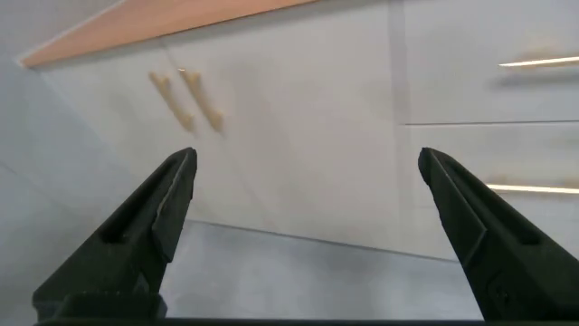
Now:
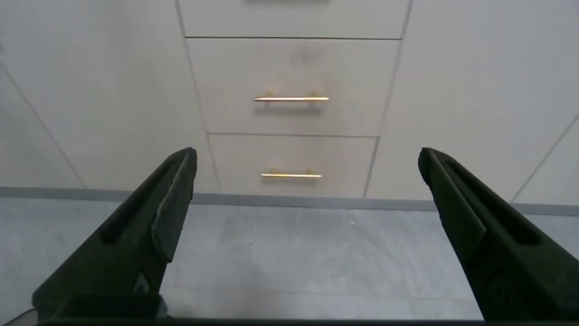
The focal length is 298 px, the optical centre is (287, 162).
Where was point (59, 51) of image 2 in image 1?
[275, 145]
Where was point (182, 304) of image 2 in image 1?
out of view
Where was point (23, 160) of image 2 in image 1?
[229, 215]
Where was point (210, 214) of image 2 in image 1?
[392, 277]
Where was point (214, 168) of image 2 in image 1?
[405, 239]
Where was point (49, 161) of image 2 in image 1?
[247, 217]
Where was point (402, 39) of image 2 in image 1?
out of view
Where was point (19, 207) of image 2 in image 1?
[221, 247]
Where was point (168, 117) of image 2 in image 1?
[366, 195]
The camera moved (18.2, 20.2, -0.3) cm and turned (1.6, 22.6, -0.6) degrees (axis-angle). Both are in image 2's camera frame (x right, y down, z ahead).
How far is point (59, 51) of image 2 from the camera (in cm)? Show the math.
In image 1: (275, 145)
Lens distortion: small
With the camera's turn undone = (275, 145) rotated by (-1.6, -22.6, 0.6) degrees = (149, 151)
Shift in y = 151 - 51 = 100 px
Pixels from centre = 151 - 162 = -11 px
Depth = (focal length · move down - pixels from centre · move ahead) / shift = (298 · 20.2 - (-11) · (-0.3)) / 100 = (6019.6 - 3.3) / 100 = 6016.3 / 100 = 60.2 cm
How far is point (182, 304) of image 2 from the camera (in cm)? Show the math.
In image 1: out of view, so can't triangulate
Depth by eye ≈ 71.0 cm
